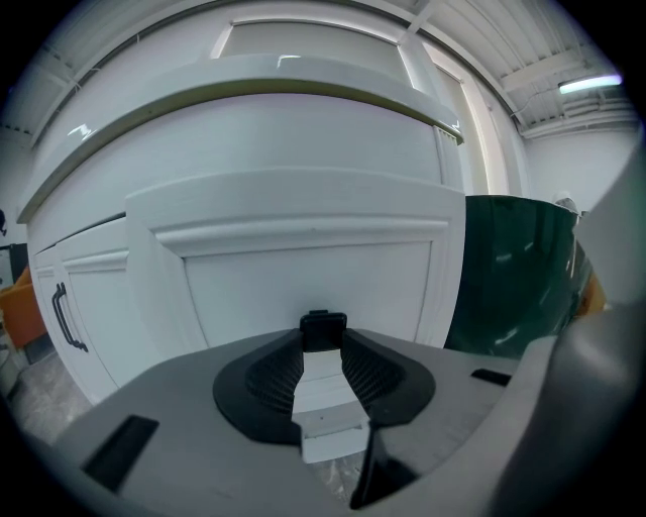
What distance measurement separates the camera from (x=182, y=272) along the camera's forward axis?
0.08 metres

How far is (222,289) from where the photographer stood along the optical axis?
0.09m
